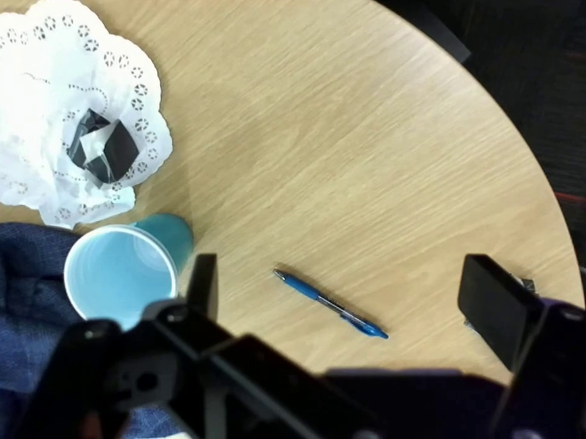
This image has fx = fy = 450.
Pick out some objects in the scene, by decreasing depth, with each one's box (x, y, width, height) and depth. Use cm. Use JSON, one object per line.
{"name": "blue pen", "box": [273, 269, 115, 70], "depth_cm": 48.1}
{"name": "light blue cup", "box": [64, 214, 129, 117], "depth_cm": 44.2}

